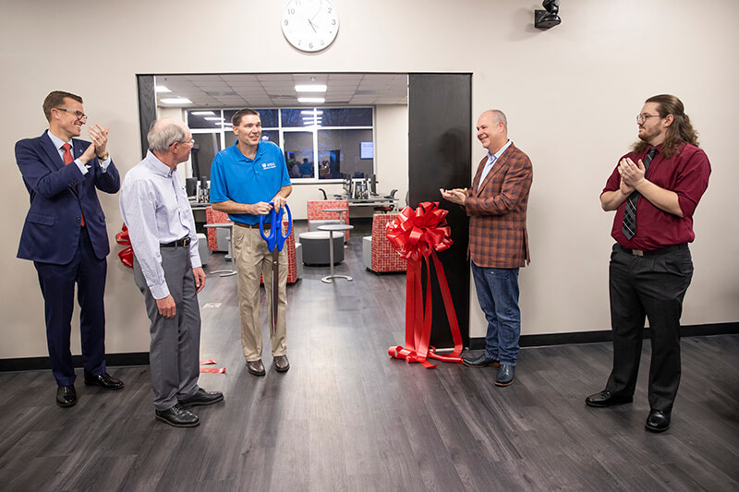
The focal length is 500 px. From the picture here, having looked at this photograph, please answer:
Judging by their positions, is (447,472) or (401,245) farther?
(401,245)

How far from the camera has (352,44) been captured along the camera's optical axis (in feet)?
11.6

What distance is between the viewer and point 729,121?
401 cm

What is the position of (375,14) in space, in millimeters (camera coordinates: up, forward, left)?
(1633, 3518, -42)

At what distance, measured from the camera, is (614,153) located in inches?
154

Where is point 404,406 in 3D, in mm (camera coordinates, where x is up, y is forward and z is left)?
(-965, 2998, -208)

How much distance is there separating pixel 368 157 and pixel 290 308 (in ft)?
29.5

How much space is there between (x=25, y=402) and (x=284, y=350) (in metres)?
1.63

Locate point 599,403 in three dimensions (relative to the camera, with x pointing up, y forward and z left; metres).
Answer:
(-0.93, 2.94, -1.35)

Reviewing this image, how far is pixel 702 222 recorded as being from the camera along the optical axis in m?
4.08

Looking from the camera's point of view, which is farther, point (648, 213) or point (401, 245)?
point (401, 245)

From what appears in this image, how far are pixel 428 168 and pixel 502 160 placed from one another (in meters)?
0.67

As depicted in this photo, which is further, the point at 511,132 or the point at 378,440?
the point at 511,132

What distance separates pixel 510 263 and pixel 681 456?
1.37 metres

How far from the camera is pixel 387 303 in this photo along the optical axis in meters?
5.32

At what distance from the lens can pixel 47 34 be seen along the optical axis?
336 centimetres

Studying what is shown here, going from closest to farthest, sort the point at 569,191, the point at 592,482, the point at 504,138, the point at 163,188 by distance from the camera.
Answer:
the point at 592,482 → the point at 163,188 → the point at 504,138 → the point at 569,191

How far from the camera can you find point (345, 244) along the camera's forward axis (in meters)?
9.55

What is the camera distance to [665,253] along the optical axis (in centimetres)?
258

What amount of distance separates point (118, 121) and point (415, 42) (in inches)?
85.2

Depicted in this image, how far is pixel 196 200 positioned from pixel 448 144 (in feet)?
21.8

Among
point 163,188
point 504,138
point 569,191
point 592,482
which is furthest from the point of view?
point 569,191

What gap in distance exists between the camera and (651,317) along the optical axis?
266 centimetres
